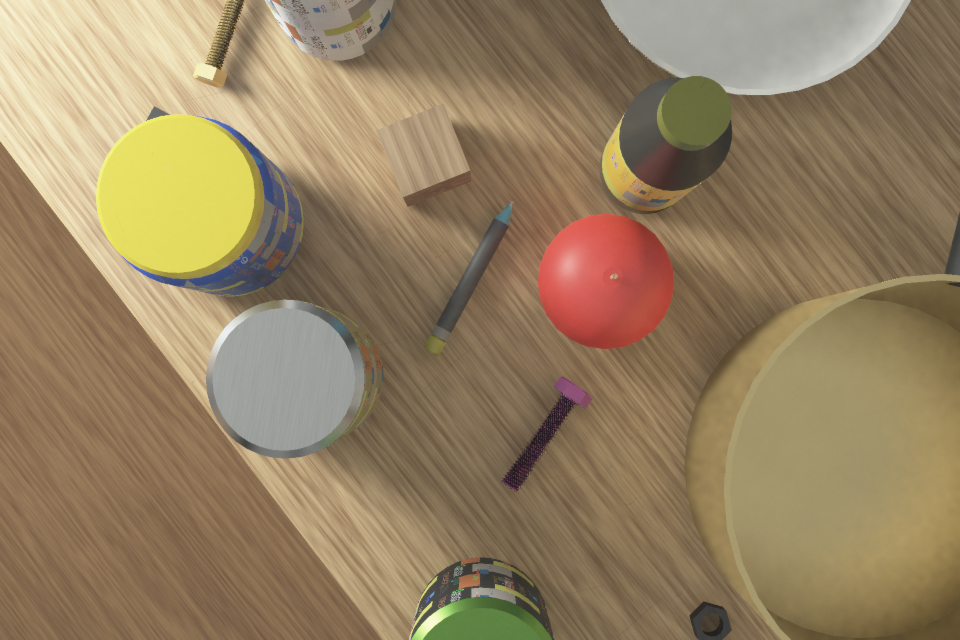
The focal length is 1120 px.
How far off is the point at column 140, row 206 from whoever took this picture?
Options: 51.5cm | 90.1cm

51.5cm

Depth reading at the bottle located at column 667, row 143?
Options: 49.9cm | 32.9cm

49.9cm

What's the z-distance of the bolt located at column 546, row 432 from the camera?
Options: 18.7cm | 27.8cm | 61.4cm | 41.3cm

61.4cm

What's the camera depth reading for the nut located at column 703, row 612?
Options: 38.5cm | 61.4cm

61.4cm

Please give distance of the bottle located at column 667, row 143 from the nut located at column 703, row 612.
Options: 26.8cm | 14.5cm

26.8cm

